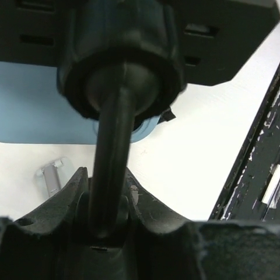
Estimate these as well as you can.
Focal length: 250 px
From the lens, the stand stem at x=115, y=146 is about 6 cm away.
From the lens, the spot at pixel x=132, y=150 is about 43 cm away.
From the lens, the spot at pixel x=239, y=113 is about 46 cm away.
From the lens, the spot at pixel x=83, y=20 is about 5 cm away.
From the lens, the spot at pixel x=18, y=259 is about 4 cm away.
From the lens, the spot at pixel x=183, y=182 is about 43 cm away.
